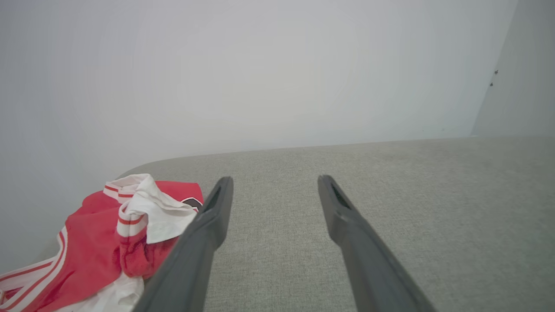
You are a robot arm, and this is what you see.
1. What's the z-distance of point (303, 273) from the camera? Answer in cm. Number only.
21.6
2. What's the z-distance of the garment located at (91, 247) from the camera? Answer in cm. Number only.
21.4
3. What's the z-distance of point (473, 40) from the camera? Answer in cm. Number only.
55.1
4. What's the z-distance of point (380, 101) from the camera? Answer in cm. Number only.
61.5
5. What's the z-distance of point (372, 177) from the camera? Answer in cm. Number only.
34.1
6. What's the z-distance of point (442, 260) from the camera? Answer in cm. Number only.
21.2
